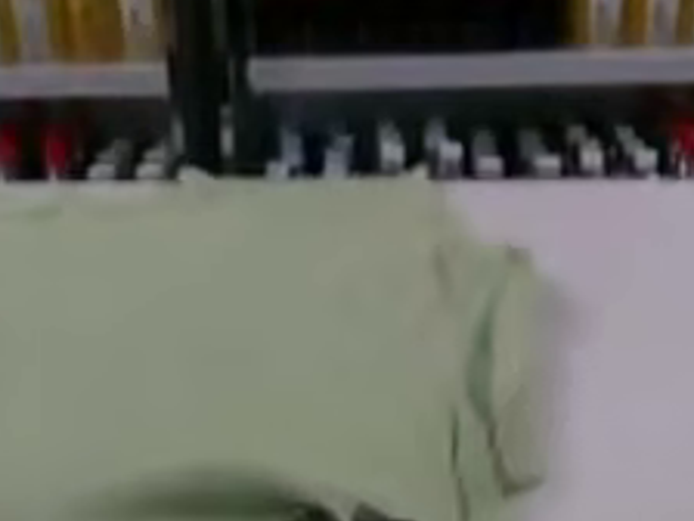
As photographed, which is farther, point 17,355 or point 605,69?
point 605,69

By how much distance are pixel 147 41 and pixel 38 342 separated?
96.2cm

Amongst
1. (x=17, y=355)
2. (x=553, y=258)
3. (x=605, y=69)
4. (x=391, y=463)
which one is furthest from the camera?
(x=605, y=69)

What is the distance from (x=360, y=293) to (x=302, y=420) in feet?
0.431

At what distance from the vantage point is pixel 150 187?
2.315 feet

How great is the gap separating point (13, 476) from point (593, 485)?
227 millimetres

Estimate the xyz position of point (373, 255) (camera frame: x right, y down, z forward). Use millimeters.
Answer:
(15, -2, 598)

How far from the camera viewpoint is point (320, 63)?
1373 millimetres

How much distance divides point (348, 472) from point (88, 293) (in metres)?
0.223

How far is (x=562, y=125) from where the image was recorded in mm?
1619

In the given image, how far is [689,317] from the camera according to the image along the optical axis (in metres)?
0.527

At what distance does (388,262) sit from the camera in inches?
23.40

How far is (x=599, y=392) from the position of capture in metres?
0.462

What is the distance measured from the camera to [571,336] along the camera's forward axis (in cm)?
51.0

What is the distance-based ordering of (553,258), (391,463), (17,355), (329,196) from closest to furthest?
1. (391,463)
2. (17,355)
3. (553,258)
4. (329,196)

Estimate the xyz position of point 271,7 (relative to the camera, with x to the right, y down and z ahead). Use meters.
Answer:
(-0.103, -0.336, 1.394)

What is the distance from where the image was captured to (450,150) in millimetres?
1450

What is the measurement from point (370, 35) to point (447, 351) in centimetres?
98.7

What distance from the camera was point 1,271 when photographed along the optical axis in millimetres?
584

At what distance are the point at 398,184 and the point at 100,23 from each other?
83.9 centimetres

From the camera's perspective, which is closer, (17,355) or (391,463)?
(391,463)

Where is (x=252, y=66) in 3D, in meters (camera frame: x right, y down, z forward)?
(-0.126, -0.253, 1.369)

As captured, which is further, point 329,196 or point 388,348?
point 329,196
